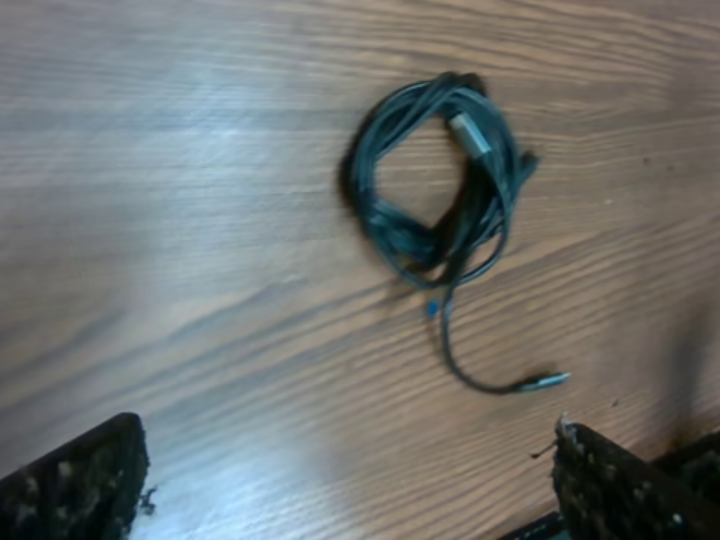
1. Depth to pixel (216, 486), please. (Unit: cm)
about 25.4 centimeters
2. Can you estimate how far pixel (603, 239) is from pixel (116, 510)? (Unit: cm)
about 37.4 centimeters
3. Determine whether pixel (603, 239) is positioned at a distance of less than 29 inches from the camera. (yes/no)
yes
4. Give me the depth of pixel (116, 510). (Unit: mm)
about 84 millimeters
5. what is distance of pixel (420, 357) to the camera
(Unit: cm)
about 30.5 centimeters
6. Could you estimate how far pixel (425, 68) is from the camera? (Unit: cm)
about 29.3 centimeters
